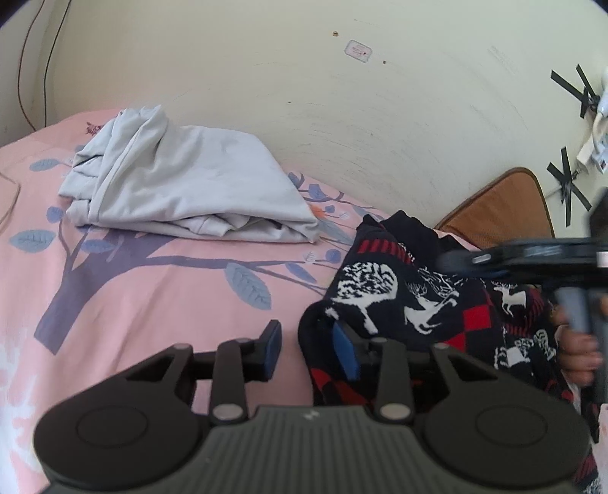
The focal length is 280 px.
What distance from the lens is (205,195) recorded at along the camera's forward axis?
0.684 feet

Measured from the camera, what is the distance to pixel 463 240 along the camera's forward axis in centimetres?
44.9

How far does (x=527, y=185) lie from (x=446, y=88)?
24.2 cm

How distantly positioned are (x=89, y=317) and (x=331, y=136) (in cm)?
37.4

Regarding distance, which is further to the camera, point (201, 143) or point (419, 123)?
point (419, 123)

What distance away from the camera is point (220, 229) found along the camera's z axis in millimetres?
205

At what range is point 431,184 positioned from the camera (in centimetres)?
42.6

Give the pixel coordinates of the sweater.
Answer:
[410, 304]

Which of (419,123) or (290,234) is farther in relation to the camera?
(419,123)

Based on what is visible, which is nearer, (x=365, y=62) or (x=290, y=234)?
(x=290, y=234)

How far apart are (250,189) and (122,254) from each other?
12.9cm

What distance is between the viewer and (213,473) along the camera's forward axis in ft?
0.126

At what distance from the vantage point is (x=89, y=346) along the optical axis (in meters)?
0.102

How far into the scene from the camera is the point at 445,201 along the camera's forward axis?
444 millimetres

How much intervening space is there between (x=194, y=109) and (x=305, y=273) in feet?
1.029

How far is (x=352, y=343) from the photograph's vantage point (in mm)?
110

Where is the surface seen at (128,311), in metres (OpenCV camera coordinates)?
(-0.101, 0.029, 0.131)

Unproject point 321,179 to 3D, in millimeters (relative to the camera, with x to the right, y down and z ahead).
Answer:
(16, -122, 425)
